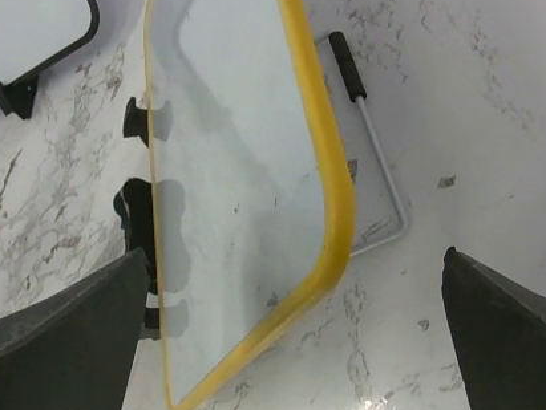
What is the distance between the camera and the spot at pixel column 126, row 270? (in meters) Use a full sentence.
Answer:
The spot at pixel column 126, row 270 has a depth from the camera of 0.135 m.
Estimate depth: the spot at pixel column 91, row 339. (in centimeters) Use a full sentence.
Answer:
Relative to the camera, the spot at pixel column 91, row 339 sits at a depth of 11.2 cm.
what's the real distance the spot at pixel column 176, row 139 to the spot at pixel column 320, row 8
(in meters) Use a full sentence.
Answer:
Measured point to point, the spot at pixel column 176, row 139 and the spot at pixel column 320, row 8 are 0.149 m apart.
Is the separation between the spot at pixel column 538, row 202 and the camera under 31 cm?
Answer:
Yes.
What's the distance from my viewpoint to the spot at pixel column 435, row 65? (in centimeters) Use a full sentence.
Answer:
Relative to the camera, the spot at pixel column 435, row 65 sits at a depth of 28.9 cm.
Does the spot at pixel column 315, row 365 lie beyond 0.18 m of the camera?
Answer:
Yes.
